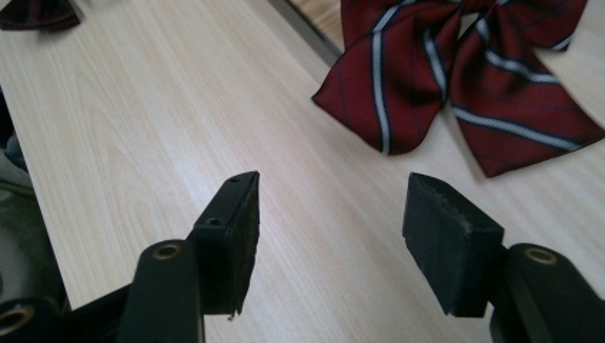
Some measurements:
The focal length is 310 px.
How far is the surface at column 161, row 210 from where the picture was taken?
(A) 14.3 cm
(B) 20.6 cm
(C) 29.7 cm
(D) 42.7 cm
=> B
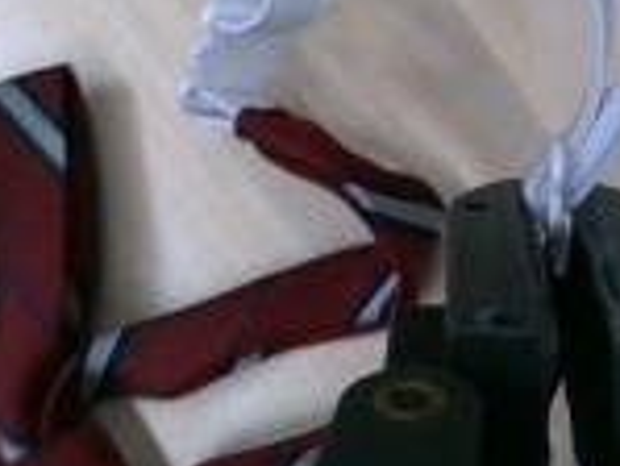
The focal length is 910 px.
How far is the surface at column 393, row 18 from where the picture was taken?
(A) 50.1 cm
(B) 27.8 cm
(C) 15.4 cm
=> C
